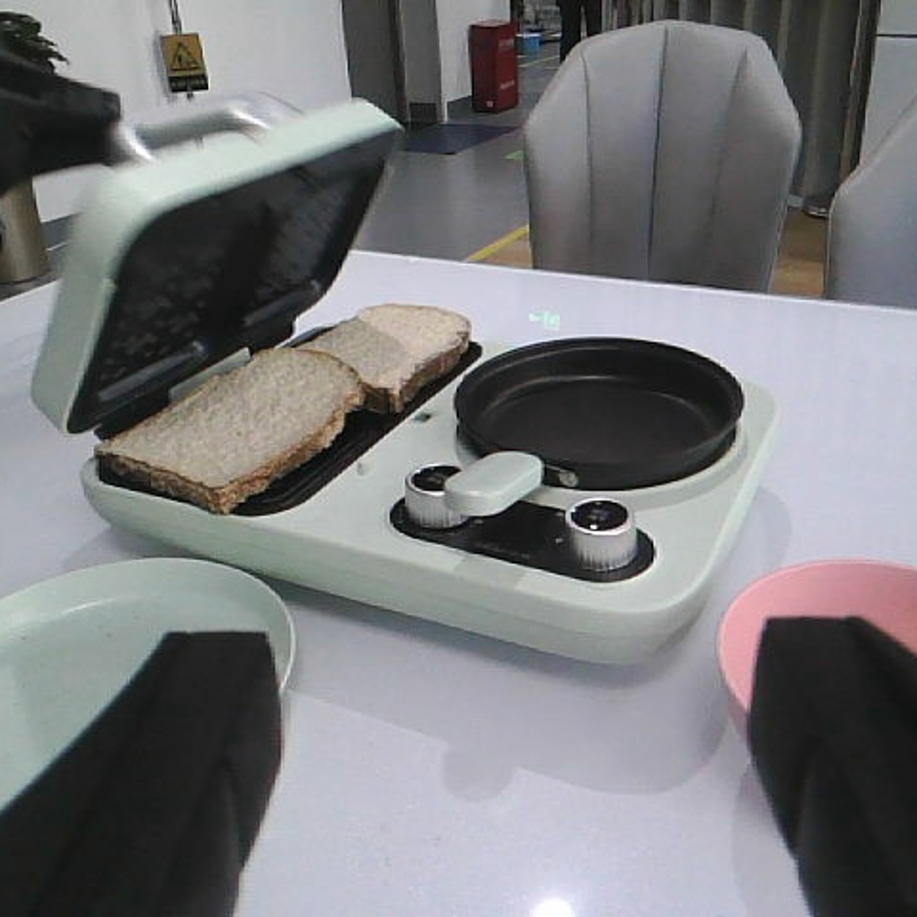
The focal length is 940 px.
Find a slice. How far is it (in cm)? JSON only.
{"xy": [216, 447], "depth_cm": 50.7}
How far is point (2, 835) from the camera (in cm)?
7.0
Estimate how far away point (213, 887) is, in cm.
8.1
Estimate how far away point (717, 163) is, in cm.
171.3
